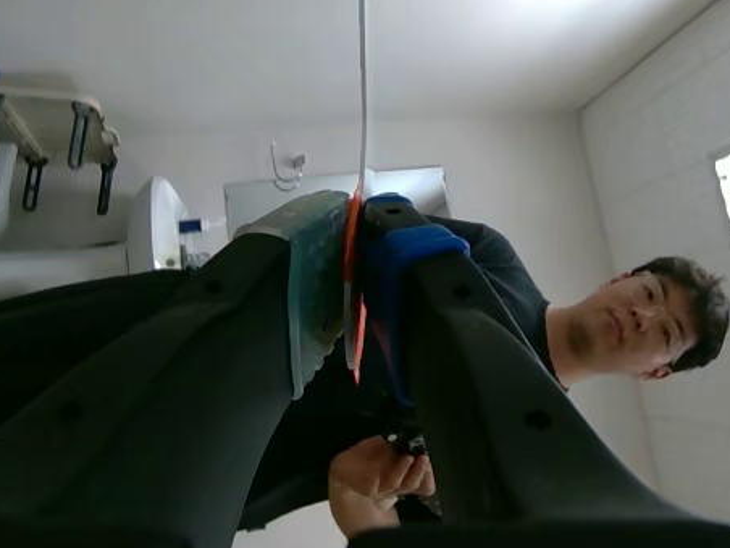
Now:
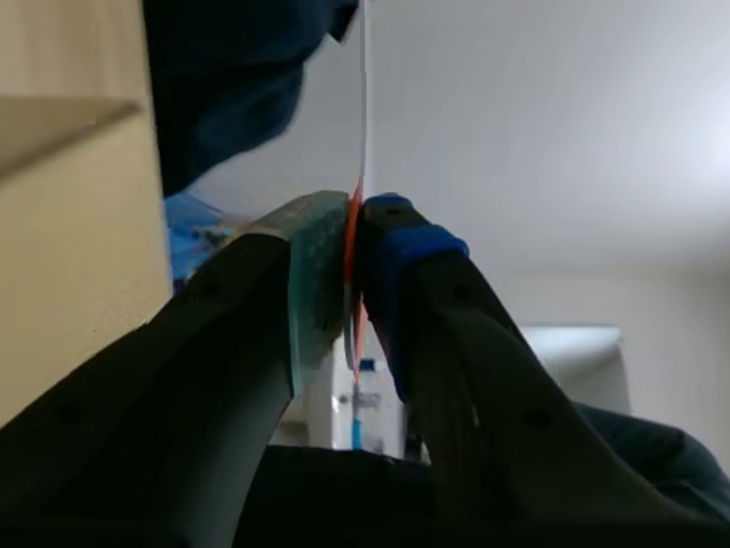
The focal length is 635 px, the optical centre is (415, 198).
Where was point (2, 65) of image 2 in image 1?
out of view
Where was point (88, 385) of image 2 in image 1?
on the gripper
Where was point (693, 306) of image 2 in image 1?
[508, 142]
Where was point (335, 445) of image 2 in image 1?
hidden
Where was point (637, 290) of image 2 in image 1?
[456, 130]
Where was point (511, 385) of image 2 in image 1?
on the gripper
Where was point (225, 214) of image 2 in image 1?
out of view
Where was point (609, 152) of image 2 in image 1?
out of view
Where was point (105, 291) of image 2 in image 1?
out of view
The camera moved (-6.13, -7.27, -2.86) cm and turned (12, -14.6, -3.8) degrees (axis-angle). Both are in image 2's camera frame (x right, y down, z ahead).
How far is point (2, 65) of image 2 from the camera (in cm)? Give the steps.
Same point in image 1: out of view, so can't triangulate
Depth by eye ≈ 29.0 cm
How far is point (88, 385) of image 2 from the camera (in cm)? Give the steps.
Same point in image 1: it moves with the camera, so can't triangulate
Depth by eye ≈ 6.7 cm
